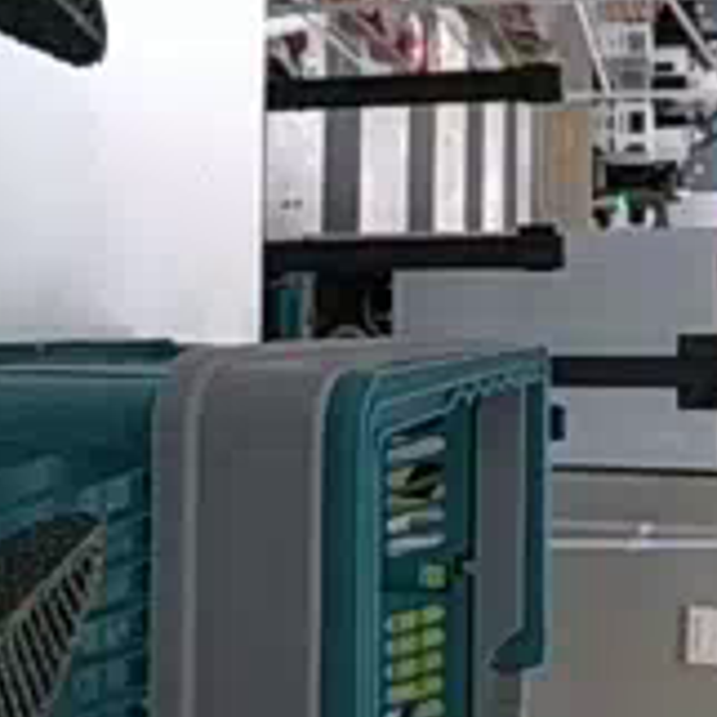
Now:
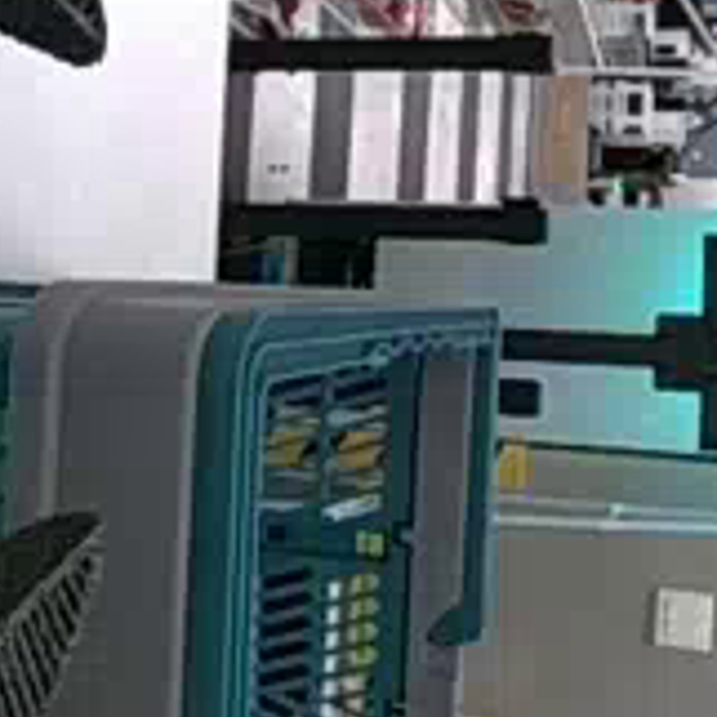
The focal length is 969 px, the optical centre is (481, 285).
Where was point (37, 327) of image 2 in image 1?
[175, 394]
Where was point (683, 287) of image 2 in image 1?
[701, 306]
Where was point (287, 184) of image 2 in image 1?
[300, 220]
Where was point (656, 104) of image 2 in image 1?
[658, 121]
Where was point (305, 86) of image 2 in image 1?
[314, 123]
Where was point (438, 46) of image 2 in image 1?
[447, 80]
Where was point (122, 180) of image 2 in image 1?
[175, 235]
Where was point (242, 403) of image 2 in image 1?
[364, 456]
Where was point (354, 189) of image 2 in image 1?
[365, 221]
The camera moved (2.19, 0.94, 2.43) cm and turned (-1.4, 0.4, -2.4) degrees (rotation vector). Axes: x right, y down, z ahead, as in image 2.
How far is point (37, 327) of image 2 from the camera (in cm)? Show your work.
Same point in image 1: (175, 394)
Lens distortion: small
Corrected for the turn = (175, 394) rotated by (1.4, -0.4, 2.4) degrees = (164, 357)
Disparity in x = 164 - 37 = 127 px
Pixels from centre = 164 - 481 = -317 px
Depth = (focal length * move right - pixels from centre * move ahead) / disparity = (969 * 2.19 - (-317) * 2.43) / 127 = (2122.11 - (-770.31)) / 127 = 2892.42 / 127 = 22.8 cm
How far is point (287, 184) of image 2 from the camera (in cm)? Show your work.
Same point in image 1: (300, 220)
Lens distortion: small
Corrected for the turn = (300, 220) rotated by (1.4, -0.4, 2.4) degrees = (296, 188)
Disparity in x = 296 - 287 = 9 px, too small to triangulate
Depth ≈ 267.3 cm
